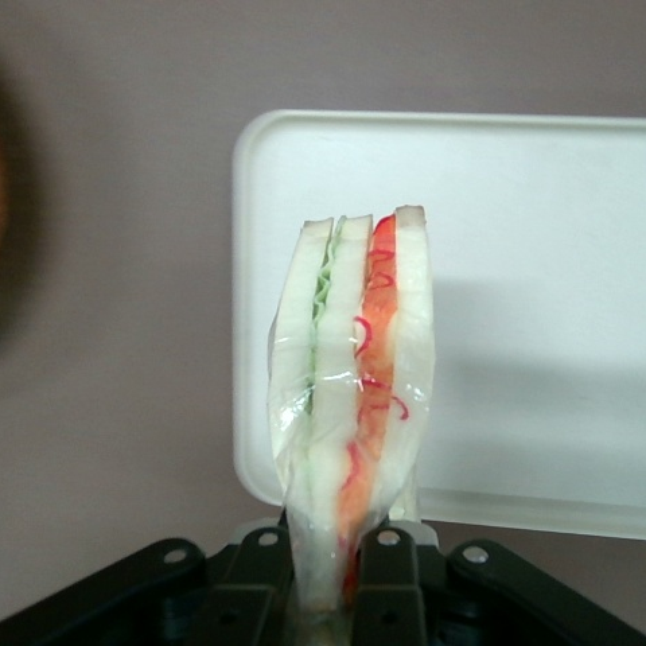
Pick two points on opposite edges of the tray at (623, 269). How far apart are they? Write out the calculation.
Real size: about 27.0 cm
Edges: (516, 528), (526, 117)
Size in the image = sqrt((526 - 516)^2 + (528 - 117)^2) = 411 px
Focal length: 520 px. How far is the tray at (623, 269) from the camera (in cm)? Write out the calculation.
Depth = focal length * real size / size in the image = 520 * 27.0 / 411 = 34.2 cm
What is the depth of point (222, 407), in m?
0.37
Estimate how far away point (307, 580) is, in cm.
11.7
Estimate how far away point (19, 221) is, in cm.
36.3
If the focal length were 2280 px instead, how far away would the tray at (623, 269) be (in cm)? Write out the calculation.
Depth = focal length * real size / size in the image = 2280 * 27.0 / 411 = 149.8 cm
